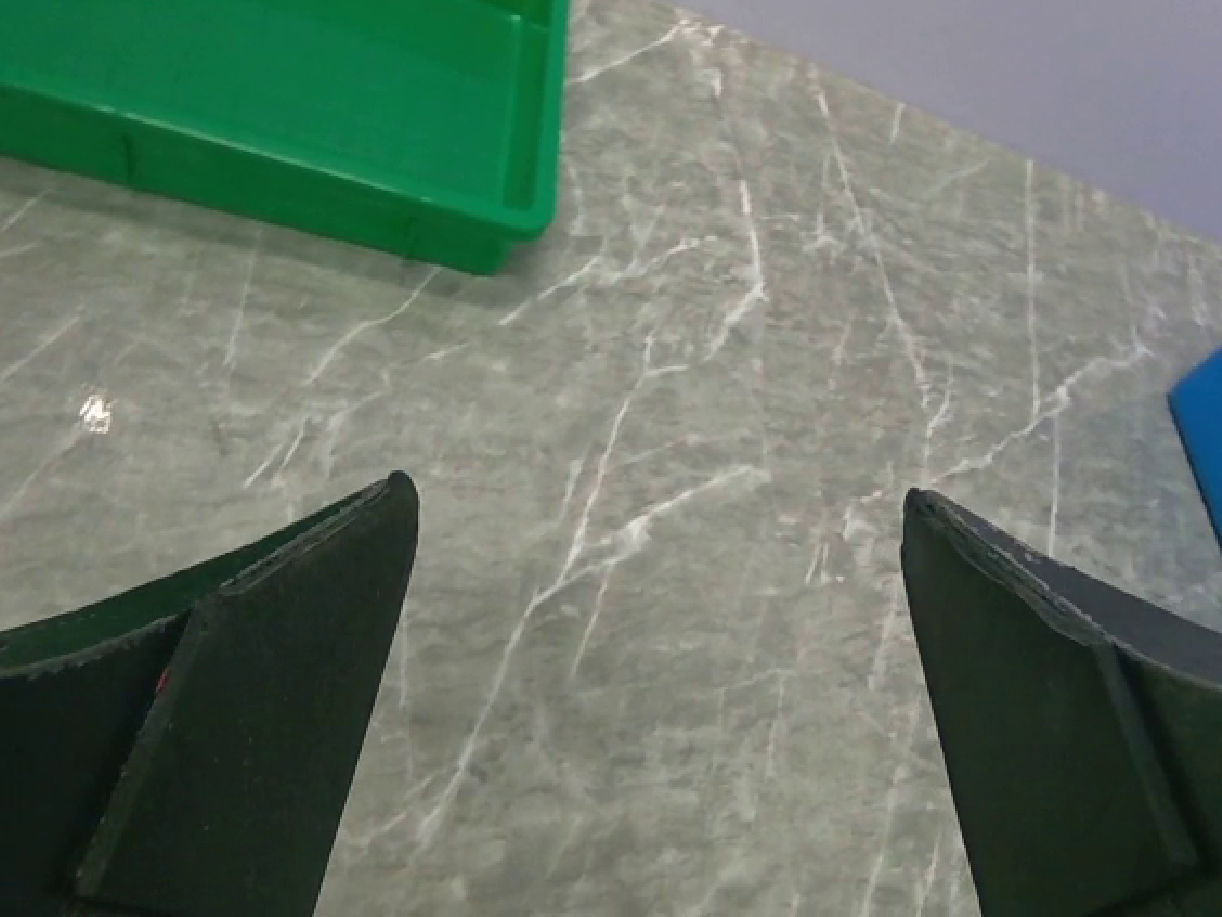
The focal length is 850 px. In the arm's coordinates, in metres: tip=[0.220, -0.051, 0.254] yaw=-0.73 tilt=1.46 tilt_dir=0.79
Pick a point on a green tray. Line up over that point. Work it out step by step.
Green tray: at (326, 55)
Spot straight below the gripper: (401, 743)
Gap right in the picture ≈ -0.114 m
Gap up in the picture ≈ 0.357 m
Picture right, in the arm's axes = (cos(yaw), sin(yaw)) = (cos(-0.73), sin(-0.73)) = (0.745, -0.667)
Picture up, in the arm's axes = (-sin(yaw), cos(yaw)) = (0.667, 0.745)
Move = gap right · picture right + gap up · picture up = -0.114 · (0.745, -0.667) + 0.357 · (0.667, 0.745) = (0.153, 0.342) m
New position = tip + move = (0.220, -0.051) + (0.153, 0.342) = (0.373, 0.291) m
Length of the move = √(0.153² + 0.342²) = 0.375 m
Lined up already (within 0.02 m)? 0.375 ≥ 0.02, so no
